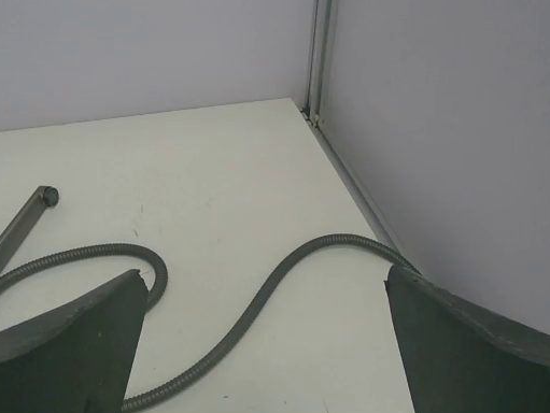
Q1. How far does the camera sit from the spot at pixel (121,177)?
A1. Approx. 59.3 centimeters

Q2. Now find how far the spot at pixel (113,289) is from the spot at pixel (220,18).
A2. Approx. 62.3 centimeters

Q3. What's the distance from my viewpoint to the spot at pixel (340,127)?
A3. Approx. 71.3 centimeters

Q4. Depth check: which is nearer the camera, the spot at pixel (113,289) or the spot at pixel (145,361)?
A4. The spot at pixel (113,289)

